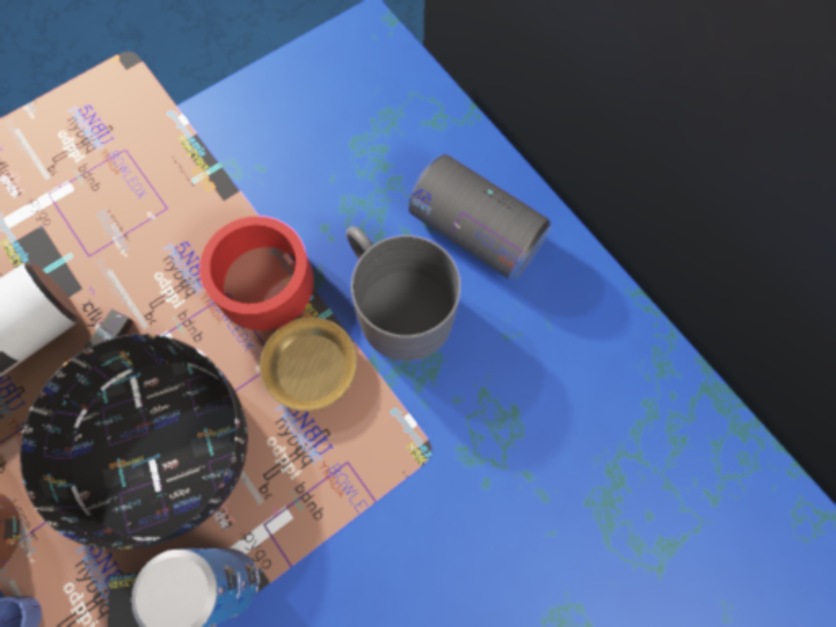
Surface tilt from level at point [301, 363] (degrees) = 0 deg
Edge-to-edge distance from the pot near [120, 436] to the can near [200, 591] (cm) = 2 centimeters
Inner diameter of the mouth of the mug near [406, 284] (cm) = 9 centimeters
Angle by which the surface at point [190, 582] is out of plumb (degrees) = 90 deg
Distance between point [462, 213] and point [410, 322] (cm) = 11 centimeters
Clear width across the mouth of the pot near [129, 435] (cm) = 16 centimeters
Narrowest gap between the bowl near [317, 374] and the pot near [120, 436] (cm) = 2 centimeters
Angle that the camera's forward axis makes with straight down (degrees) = 19 deg
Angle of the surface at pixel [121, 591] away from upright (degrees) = 90 deg
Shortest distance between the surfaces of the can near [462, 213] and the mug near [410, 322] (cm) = 3 centimeters
